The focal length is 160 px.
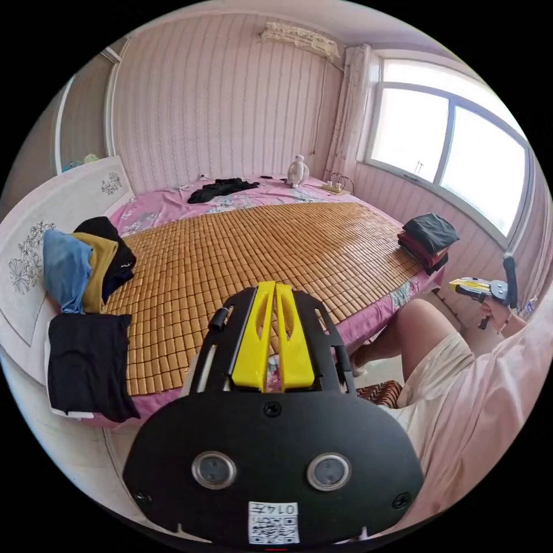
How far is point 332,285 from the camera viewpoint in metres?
0.64

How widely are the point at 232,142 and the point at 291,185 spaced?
115.3cm

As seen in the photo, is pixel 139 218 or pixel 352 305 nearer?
pixel 352 305

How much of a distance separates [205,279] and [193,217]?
689 mm

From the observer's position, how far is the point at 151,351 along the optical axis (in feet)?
1.25

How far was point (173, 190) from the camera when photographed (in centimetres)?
160.8

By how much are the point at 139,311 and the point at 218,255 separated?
0.42m

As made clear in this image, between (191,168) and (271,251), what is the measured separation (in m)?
2.10

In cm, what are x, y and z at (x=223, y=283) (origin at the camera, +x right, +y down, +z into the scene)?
(-20.6, 0.5, 59.1)

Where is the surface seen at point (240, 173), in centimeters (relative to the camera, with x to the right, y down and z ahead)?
(-57.2, -164.8, 208.9)

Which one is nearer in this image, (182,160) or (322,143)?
(182,160)

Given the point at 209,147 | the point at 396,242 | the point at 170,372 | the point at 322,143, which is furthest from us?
the point at 322,143

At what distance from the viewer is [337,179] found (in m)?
2.35

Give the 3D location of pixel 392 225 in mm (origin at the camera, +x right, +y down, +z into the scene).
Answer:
(1086, -538, 1260)

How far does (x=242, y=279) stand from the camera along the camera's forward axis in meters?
0.62

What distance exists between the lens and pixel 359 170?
2.12m

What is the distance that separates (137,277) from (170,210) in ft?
2.78

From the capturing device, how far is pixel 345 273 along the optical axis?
0.70 meters

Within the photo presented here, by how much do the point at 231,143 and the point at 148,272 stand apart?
2197 millimetres

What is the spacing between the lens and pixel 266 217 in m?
1.05

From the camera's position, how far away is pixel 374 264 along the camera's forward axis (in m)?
0.78

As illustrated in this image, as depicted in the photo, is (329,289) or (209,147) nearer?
(329,289)

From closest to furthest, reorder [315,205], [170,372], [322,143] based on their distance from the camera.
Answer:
[170,372]
[315,205]
[322,143]
